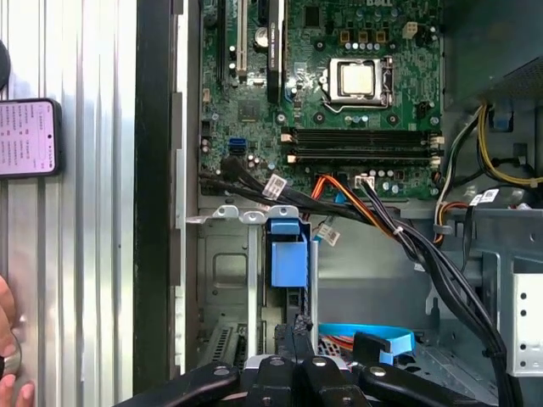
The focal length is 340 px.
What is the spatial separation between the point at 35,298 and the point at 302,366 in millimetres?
353

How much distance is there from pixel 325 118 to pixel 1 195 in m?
0.35

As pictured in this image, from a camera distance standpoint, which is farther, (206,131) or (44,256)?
(44,256)

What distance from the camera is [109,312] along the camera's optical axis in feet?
1.15

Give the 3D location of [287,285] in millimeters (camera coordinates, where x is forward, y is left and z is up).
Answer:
(198, -9, -46)

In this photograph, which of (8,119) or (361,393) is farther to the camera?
(8,119)

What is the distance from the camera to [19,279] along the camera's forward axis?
350 mm

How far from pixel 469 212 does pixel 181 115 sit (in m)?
0.24

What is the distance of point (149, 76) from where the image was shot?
0.18 meters

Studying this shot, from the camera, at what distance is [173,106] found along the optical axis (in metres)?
0.18

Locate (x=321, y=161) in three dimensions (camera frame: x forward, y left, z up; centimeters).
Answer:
(32.4, -4.9, 4.4)

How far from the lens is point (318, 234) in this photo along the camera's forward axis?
0.30 metres

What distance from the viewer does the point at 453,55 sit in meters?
0.34

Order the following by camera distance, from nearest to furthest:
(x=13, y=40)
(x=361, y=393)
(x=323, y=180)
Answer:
(x=361, y=393) → (x=323, y=180) → (x=13, y=40)

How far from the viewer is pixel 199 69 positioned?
337mm

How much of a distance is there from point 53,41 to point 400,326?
479 mm

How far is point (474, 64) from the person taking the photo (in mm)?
300

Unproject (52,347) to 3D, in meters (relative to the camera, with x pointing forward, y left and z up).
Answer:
(0.352, 0.233, -0.148)

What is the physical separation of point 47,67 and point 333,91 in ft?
0.99

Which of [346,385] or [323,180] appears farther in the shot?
[323,180]

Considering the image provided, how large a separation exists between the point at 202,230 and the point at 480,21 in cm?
32.3

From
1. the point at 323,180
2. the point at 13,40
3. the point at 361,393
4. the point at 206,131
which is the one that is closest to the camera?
the point at 361,393

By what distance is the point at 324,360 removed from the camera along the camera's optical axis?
0.383 ft
